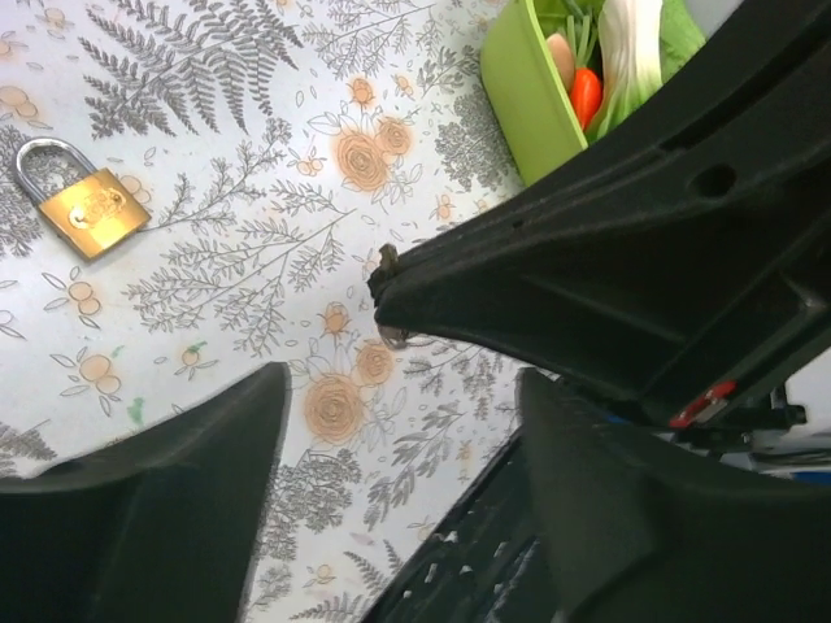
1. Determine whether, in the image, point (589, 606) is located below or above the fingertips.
Below.
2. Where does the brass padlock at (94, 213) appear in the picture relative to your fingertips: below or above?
Above.
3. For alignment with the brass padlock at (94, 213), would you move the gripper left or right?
Left.
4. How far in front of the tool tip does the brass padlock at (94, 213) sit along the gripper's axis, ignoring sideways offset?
~105 mm.
